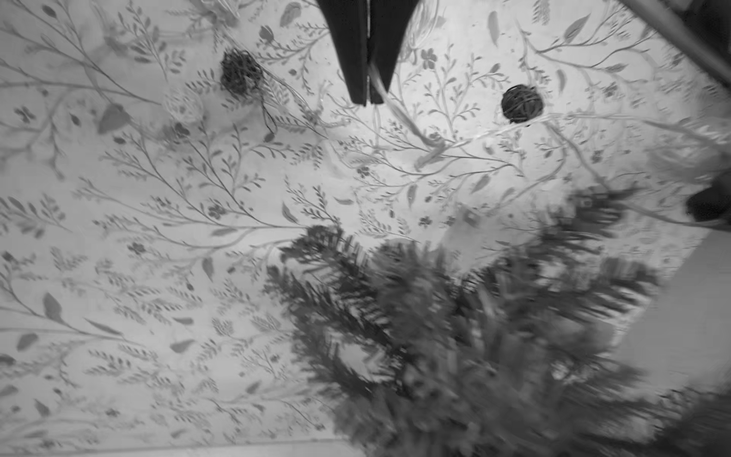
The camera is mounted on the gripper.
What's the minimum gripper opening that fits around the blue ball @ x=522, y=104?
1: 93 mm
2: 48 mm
2
